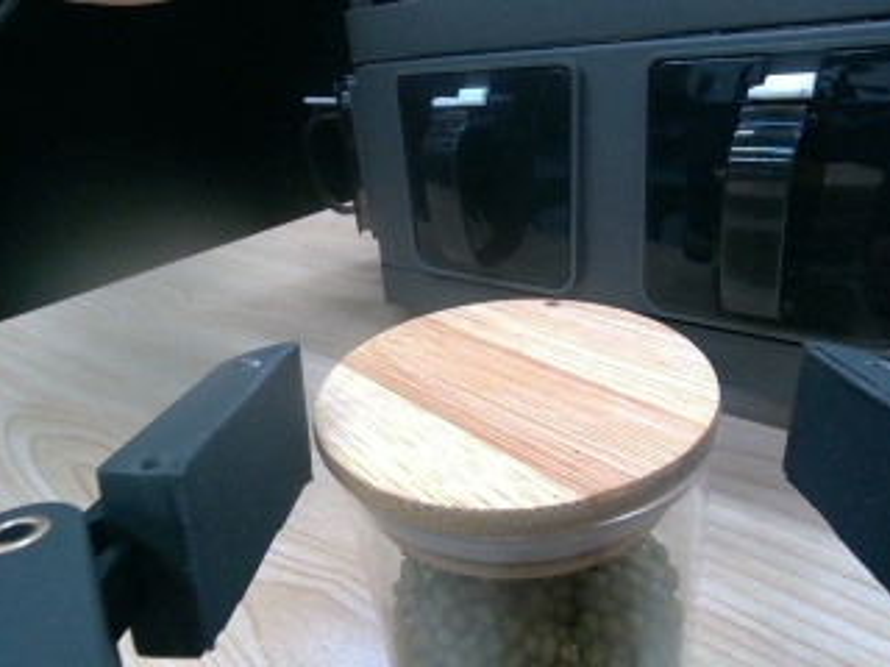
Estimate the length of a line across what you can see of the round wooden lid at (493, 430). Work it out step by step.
Physical size ~ 6.5 cm
Edge pixels: (315, 430), (710, 430)
Size in pixels = 710 - 315 = 395 px
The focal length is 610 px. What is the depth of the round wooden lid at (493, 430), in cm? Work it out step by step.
Depth = focal length * physical size / size in pixels = 610 * 6.5 / 395 = 10.0 cm
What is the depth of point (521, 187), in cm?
27.4
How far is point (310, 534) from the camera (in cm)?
21.5
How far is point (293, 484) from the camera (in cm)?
9.4
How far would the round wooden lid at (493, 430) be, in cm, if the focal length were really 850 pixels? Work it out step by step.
Depth = focal length * physical size / size in pixels = 850 * 6.5 / 395 = 14.0 cm
